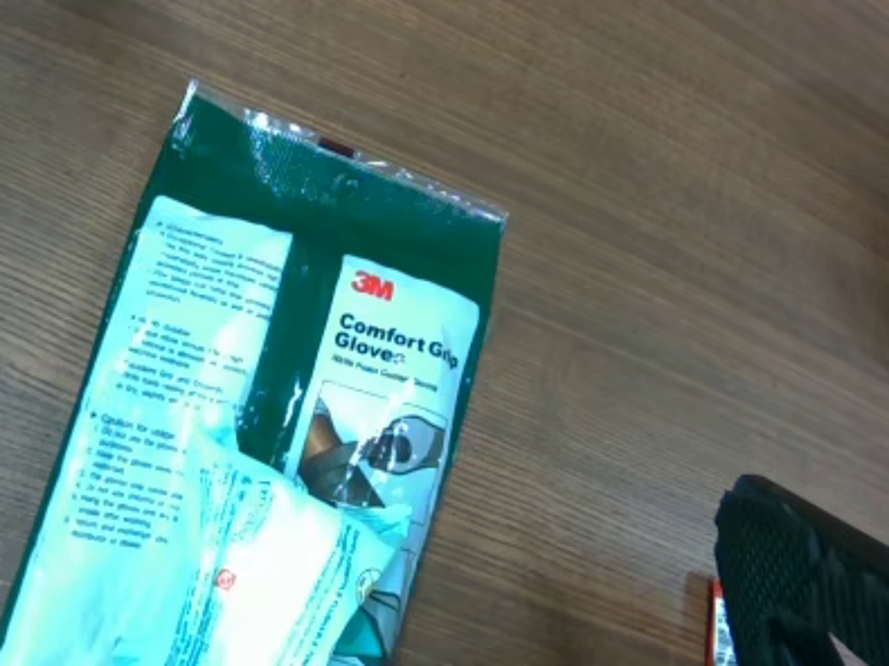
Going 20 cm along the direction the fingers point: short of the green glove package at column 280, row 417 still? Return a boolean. false
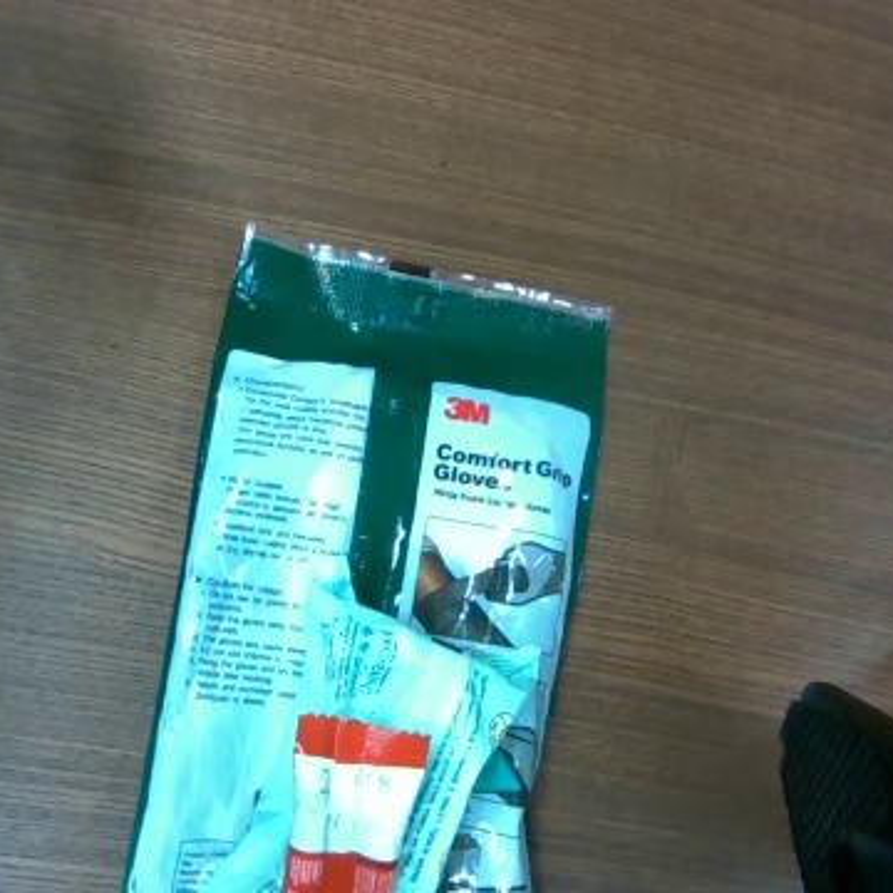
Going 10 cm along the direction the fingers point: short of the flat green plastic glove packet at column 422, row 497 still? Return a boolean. true
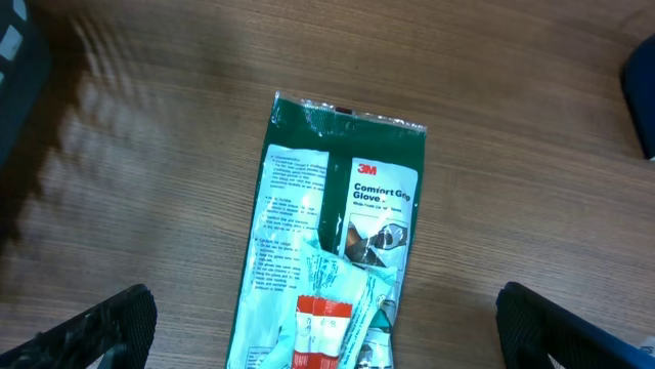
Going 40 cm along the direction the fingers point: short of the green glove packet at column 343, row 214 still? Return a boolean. false
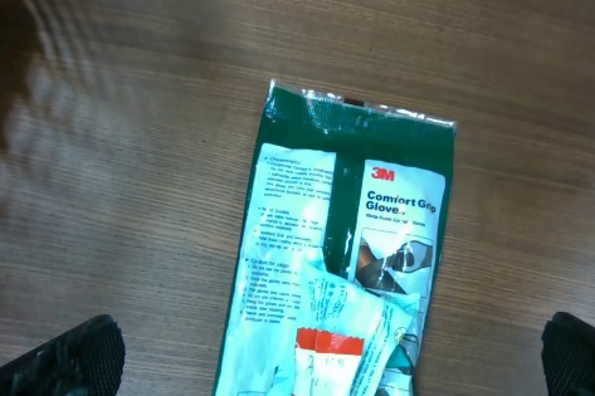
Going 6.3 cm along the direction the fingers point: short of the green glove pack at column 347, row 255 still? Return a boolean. true
